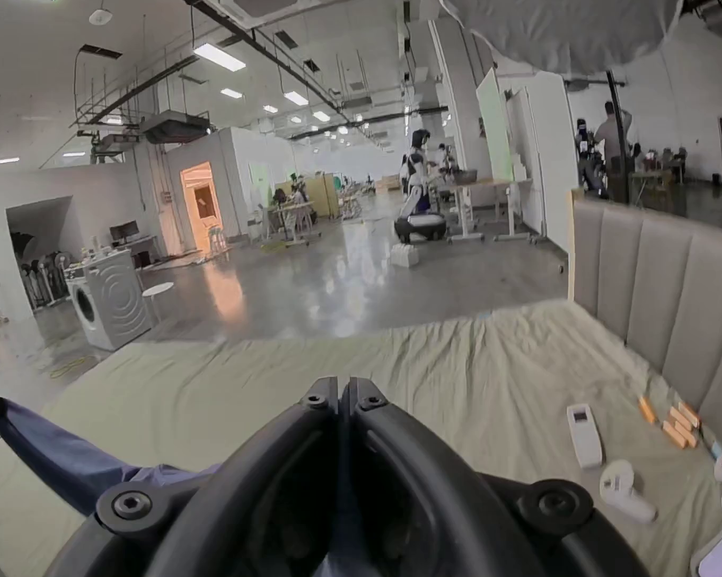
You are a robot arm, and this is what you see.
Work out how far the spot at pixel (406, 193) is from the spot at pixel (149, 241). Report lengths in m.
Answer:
Approx. 6.433 m.
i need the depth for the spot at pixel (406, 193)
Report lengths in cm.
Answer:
Approx. 404.7 cm.
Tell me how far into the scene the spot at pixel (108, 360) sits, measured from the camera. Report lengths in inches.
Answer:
Approx. 41.0 in.
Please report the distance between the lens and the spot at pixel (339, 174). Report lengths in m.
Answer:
Approx. 6.988 m.
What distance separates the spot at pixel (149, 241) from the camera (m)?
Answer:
Approx. 6.327 m.
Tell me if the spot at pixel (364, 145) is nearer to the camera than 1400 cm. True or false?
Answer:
True.
